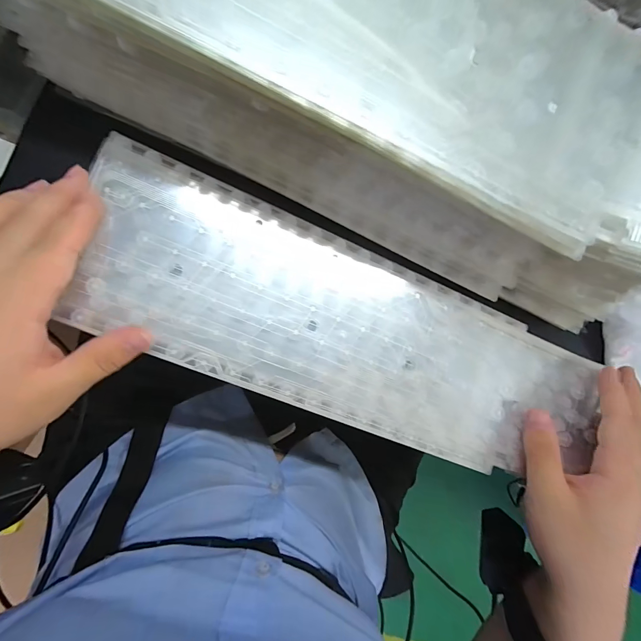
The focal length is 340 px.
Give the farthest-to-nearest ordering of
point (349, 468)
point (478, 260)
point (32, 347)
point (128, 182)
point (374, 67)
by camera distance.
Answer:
point (349, 468), point (478, 260), point (128, 182), point (32, 347), point (374, 67)

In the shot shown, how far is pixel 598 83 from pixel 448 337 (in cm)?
16.1

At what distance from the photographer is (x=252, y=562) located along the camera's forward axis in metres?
0.252

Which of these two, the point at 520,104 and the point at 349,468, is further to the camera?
the point at 349,468

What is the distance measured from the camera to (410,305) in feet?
0.816

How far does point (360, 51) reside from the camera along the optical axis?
14.1cm

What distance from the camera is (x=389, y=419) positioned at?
0.796 feet

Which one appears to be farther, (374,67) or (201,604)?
(201,604)

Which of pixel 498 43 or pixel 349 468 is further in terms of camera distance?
pixel 349 468

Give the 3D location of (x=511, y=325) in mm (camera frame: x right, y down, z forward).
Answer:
(148, 4, 267)

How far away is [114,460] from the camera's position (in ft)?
1.228

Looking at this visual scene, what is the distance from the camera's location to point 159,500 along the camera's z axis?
317mm

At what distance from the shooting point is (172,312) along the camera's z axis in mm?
217

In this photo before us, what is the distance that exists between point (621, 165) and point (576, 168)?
0.025m

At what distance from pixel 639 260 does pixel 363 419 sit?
0.177 m

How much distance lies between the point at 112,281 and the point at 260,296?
0.090m

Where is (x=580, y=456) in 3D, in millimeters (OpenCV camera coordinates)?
(199, 104, 262)

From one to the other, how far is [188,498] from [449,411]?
0.813ft

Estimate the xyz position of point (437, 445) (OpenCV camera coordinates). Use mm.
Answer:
(85, 91, 250)

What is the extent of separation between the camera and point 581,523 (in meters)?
0.226

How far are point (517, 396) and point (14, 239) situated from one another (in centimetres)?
34.1

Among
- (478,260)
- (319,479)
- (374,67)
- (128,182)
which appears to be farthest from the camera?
(319,479)

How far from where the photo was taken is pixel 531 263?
0.232 m
